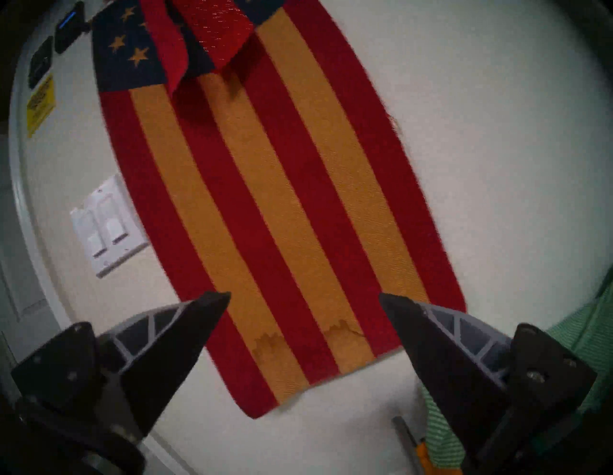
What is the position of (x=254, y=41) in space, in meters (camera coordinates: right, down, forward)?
(-0.065, -0.254, 0.269)

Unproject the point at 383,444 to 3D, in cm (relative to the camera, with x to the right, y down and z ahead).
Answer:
(13.2, 35.3, 33.4)

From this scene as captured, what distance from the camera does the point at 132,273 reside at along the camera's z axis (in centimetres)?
31.3

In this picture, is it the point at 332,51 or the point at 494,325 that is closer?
the point at 332,51

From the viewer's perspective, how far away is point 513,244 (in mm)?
296

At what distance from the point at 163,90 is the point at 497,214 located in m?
0.49

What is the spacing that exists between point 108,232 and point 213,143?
202mm

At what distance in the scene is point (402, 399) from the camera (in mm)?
323

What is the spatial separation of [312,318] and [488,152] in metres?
0.33

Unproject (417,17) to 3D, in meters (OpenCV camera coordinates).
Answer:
(0.161, -0.313, 0.266)

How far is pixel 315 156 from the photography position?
0.934 ft

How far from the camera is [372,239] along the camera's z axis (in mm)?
295

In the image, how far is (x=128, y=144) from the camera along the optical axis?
0.916ft

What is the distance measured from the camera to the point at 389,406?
1.067 ft

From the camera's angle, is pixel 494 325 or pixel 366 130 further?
pixel 494 325

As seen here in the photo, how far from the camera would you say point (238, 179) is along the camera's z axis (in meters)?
0.29

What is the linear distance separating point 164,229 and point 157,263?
6.0cm

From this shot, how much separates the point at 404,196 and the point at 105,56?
49.5 centimetres

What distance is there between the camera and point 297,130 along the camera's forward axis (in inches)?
11.07

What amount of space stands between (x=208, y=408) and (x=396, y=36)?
2.025ft
